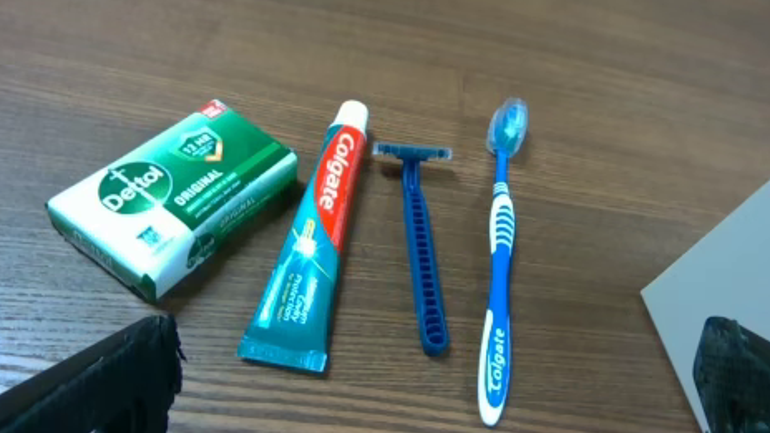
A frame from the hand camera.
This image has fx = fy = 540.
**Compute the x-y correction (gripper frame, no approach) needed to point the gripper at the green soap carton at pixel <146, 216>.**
Shift 11.7 centimetres left and 4.5 centimetres down.

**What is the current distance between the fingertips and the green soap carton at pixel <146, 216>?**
Something like 16.6 centimetres.

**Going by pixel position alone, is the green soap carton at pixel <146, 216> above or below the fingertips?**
The green soap carton at pixel <146, 216> appears above the fingertips in the image.

